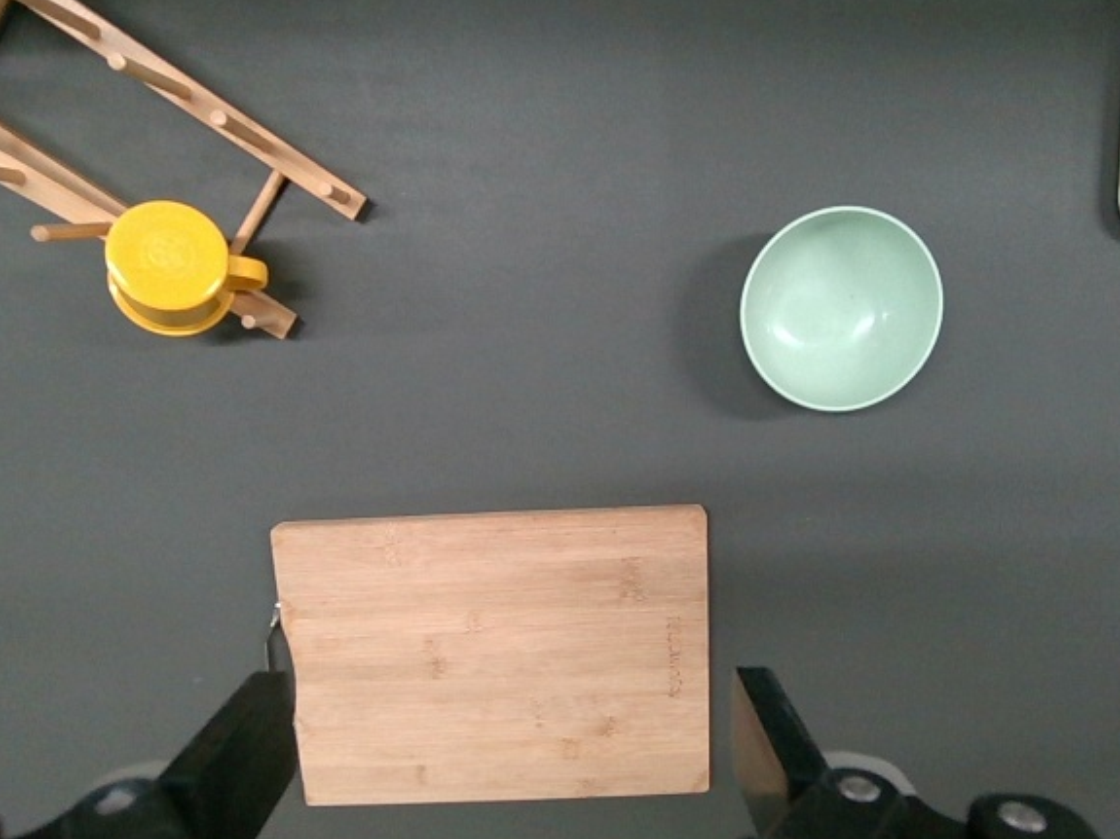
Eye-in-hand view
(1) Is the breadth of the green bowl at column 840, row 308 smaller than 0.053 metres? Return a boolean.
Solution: False
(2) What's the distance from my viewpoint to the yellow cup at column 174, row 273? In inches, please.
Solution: About 17.6 inches.
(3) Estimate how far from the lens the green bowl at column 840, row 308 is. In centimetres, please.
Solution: About 53.9 centimetres.
